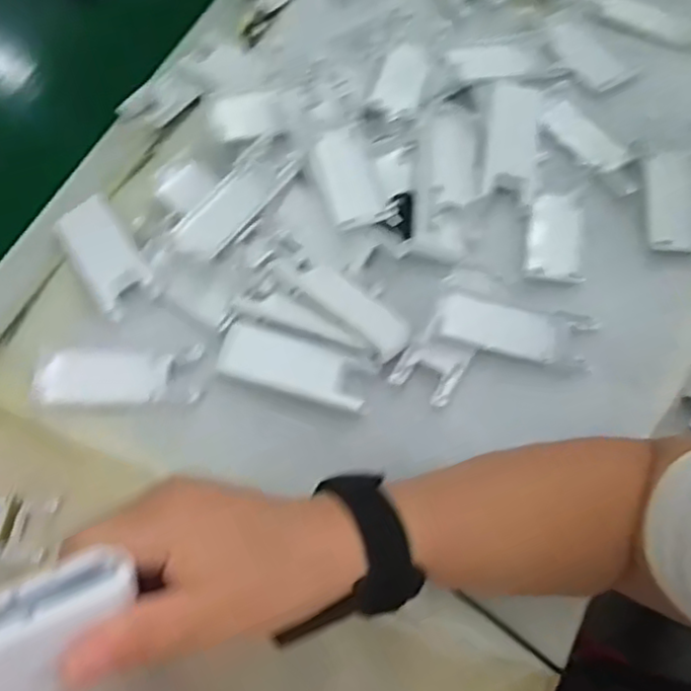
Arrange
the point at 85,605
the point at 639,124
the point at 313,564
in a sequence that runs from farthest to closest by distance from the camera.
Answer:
the point at 639,124 → the point at 313,564 → the point at 85,605

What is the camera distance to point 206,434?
0.445m

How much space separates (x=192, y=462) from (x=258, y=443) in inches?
1.70

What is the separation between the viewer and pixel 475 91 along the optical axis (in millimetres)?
519

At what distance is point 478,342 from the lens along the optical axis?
0.455 m

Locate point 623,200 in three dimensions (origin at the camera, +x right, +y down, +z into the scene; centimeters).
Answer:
(19.1, -9.9, 49.3)

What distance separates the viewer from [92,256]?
48.5 centimetres

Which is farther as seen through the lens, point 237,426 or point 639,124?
point 639,124

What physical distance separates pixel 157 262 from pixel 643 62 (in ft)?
1.246

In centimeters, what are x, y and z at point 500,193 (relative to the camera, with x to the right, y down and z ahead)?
(10.8, -10.7, 50.2)

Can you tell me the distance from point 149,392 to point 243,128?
201 millimetres

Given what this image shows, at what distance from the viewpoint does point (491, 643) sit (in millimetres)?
384

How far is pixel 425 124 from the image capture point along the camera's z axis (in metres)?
0.520

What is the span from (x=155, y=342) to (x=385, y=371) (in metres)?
0.154

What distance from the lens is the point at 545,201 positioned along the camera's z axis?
1.635 ft

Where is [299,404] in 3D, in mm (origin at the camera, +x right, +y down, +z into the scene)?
(-29, 38, 449)

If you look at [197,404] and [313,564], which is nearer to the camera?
[313,564]

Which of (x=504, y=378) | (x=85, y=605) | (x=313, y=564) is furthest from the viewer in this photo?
(x=504, y=378)

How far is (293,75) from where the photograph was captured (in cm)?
52.9

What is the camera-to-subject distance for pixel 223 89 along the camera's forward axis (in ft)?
1.757

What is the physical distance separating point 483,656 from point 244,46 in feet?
1.544

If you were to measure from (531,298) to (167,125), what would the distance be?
0.295m

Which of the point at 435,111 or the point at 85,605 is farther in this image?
the point at 435,111
